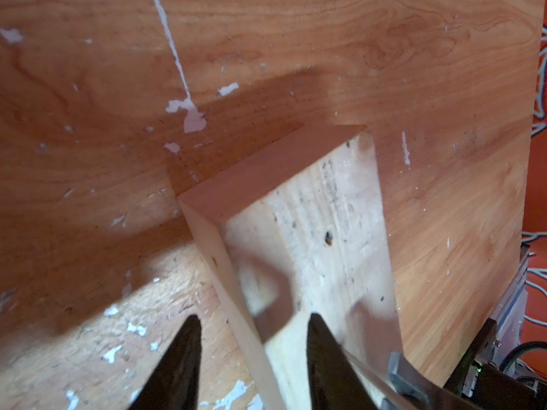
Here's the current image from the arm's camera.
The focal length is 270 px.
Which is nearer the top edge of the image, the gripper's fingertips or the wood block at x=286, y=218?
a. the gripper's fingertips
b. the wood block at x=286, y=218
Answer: b
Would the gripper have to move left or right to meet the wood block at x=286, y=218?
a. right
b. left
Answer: a
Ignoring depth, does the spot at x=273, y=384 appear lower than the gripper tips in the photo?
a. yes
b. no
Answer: a
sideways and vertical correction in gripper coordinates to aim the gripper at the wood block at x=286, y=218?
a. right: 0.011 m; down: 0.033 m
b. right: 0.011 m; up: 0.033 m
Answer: b
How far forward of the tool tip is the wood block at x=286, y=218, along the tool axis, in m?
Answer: 0.015 m
